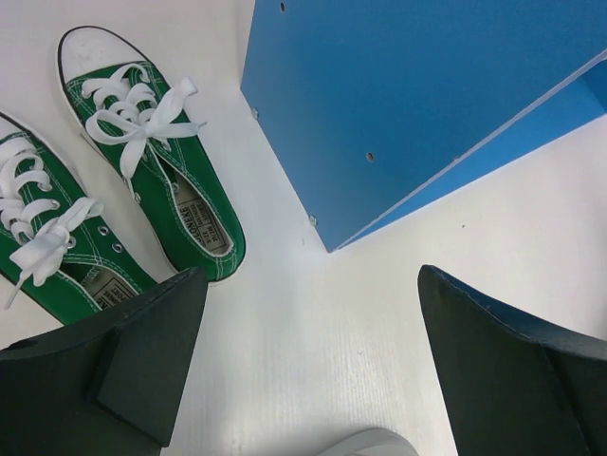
| the white toe cap near (89, 49) left-right offset from the fingertips (mm; positive means left) | 219 |
| the green canvas sneaker near (127, 109) approach depth from the gripper tips (mm) | 160 |
| tool tip to the white toe cap near (89, 49) along axis (mm) | 283 |
